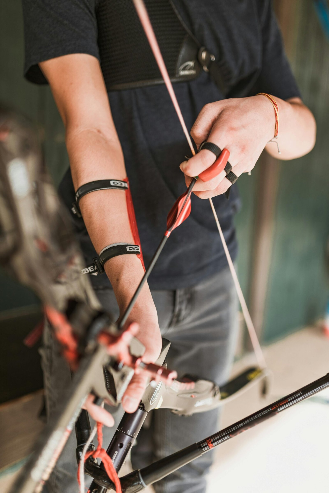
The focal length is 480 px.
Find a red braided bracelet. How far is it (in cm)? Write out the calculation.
Position in the image: (276, 117)
Edges: (269, 94), (279, 153)
Size in the image = √((279 − 269)² + (153 − 94)²) = 60 px
Physical size ≈ 6.5 cm
Depth = focal length × physical size ÷ size in the image = 480 × 6.5 ÷ 60 = 52.0 cm
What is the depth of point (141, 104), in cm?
62.3
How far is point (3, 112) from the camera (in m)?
0.331
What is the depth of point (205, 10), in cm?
63.3
